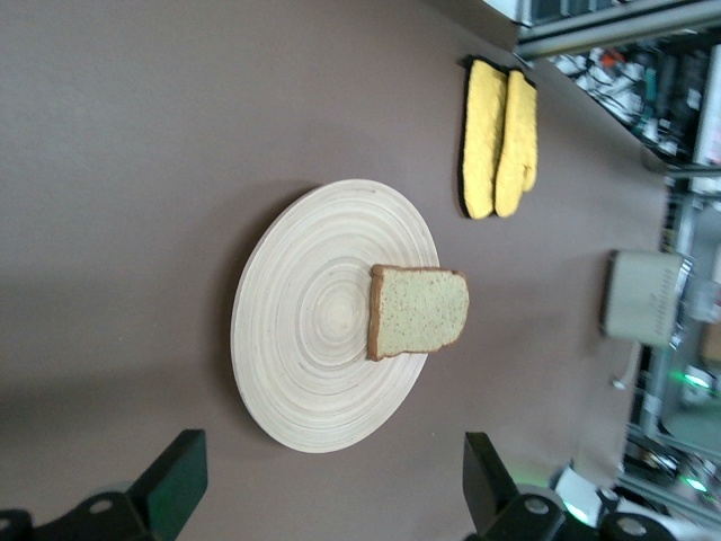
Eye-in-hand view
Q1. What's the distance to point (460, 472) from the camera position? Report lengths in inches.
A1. 30.2 inches

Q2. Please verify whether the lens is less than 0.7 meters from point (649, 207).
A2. no

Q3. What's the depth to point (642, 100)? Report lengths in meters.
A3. 1.144 meters

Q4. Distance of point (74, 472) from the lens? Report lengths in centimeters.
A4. 33.9 centimeters

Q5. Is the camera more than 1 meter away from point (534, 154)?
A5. no

